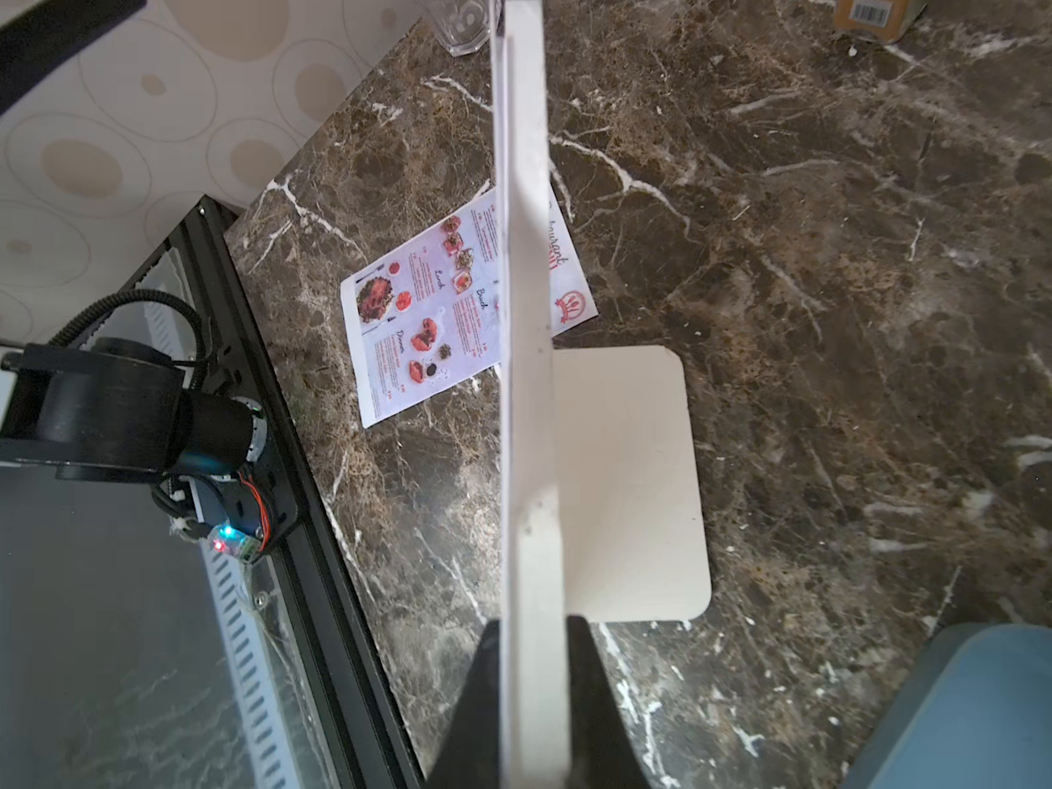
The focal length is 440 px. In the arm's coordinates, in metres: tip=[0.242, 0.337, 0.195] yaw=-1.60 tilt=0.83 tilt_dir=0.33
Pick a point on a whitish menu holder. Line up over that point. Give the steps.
Whitish menu holder: at (645, 524)
Where the gripper would land: (648, 578)
Offset right in the picture ≈ 0.001 m
Offset up in the picture ≈ 0.028 m
Picture right, in the arm's axes = (cos(yaw), sin(yaw)) = (cos(-1.60), sin(-1.60)) = (-0.029, -1.000)
Picture up, in the arm's axes = (-sin(yaw), cos(yaw)) = (1.000, -0.029)
Move = offset right * picture right + offset up * picture up = 0.001 * (-0.029, -1.000) + 0.028 * (1.000, -0.029) = (0.028, -0.002) m
New position = tip + move = (0.242, 0.337) + (0.028, -0.002) = (0.270, 0.335) m
Length of the move = sqrt(0.028^2 + (-0.002)^2) = 0.028 m
Lined up already (within 0.02 m)? 0.028 >= 0.02, so no
